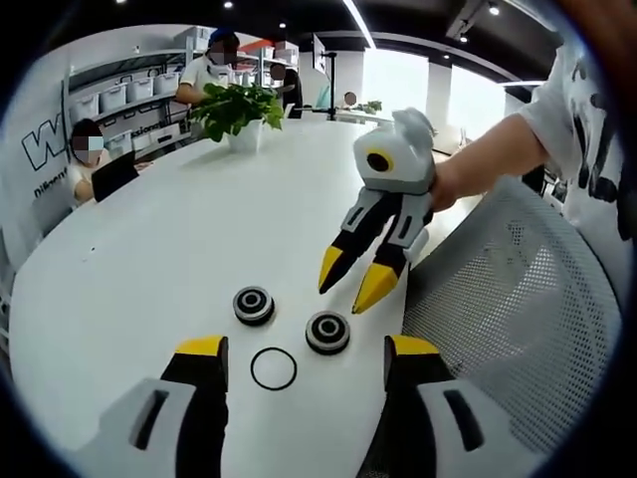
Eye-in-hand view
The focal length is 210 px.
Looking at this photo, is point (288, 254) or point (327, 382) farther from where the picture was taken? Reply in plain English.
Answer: I'd go with point (288, 254).
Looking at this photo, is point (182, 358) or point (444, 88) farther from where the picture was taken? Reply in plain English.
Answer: I'd go with point (444, 88).
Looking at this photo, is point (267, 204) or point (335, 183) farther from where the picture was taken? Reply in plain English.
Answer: I'd go with point (335, 183).
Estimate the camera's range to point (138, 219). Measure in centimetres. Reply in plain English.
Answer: 36.2 centimetres or so.
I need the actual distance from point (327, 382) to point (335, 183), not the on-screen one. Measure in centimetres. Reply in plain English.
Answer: Looks like 42.5 centimetres.
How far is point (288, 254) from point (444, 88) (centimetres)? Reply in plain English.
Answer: 540.5 centimetres
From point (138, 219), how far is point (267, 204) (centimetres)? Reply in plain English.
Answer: It comes to 32.2 centimetres.
